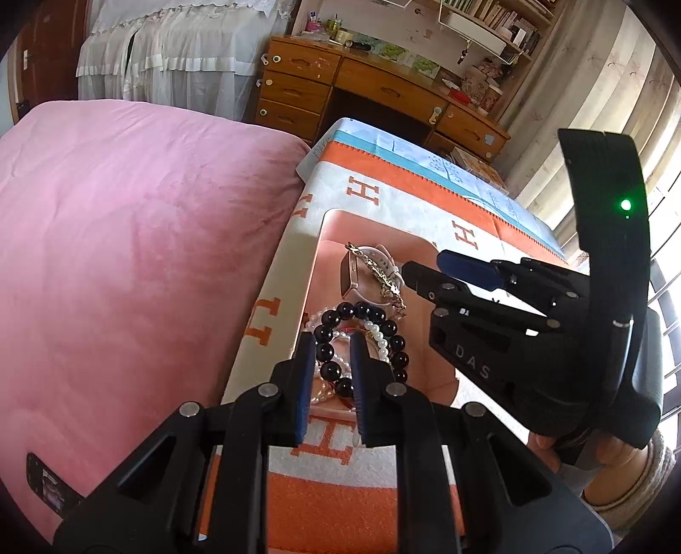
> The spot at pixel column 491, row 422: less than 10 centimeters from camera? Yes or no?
Yes.
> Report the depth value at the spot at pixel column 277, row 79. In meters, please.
0.970 meters.
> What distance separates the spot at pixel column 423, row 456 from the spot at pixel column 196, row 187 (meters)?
Looks like 0.524 meters.
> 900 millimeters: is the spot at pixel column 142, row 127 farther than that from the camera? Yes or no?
No.
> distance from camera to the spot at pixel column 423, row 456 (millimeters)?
Approximately 49 millimeters.
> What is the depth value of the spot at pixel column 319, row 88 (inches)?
Depth: 38.7 inches.
